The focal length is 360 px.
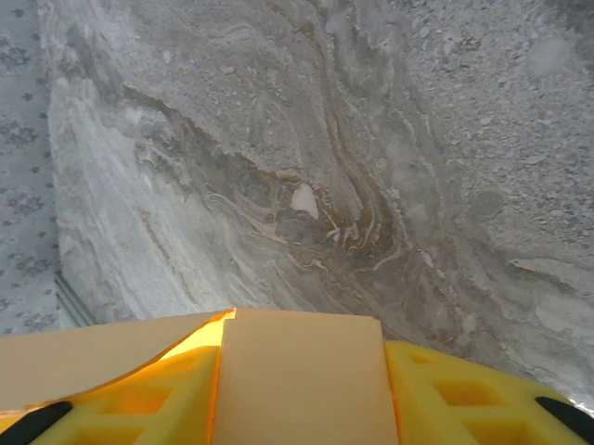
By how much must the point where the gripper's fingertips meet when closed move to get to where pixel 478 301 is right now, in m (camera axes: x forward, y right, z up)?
(0.058, 0.075, 0.002)

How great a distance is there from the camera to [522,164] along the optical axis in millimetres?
133

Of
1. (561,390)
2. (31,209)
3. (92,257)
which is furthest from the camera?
(31,209)

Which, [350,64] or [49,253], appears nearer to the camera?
[350,64]

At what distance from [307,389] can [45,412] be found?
48mm

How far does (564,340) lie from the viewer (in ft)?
0.434

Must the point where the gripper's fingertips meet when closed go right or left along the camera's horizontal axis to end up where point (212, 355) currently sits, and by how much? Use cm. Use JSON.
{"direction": "left", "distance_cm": 2.1}

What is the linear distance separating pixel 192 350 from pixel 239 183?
173 millimetres

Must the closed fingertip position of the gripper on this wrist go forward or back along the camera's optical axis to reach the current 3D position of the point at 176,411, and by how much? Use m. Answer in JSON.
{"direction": "back", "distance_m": 0.031}

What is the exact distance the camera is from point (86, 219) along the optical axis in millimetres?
489

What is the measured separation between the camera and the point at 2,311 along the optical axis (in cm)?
62.1

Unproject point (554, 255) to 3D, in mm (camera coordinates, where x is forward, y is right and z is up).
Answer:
(130, 93, -12)

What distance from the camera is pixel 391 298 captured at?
0.181 m

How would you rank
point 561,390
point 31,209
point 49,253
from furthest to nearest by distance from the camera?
point 49,253, point 31,209, point 561,390

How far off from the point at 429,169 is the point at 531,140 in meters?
0.039

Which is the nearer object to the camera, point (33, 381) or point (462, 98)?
point (33, 381)

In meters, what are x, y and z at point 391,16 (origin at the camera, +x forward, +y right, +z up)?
(0.158, 0.041, 0.091)

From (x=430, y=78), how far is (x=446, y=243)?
0.231 ft

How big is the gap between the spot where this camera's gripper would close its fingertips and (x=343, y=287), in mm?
110

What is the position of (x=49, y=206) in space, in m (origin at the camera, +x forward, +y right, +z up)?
(0.617, -0.428, 0.029)

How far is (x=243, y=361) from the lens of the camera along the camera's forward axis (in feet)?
0.266

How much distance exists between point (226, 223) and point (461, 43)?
18.6 centimetres

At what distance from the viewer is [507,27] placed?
0.424 feet

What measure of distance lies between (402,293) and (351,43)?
0.124 meters

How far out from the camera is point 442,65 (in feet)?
0.482

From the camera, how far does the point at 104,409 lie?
66mm

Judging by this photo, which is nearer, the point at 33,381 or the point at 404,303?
the point at 33,381
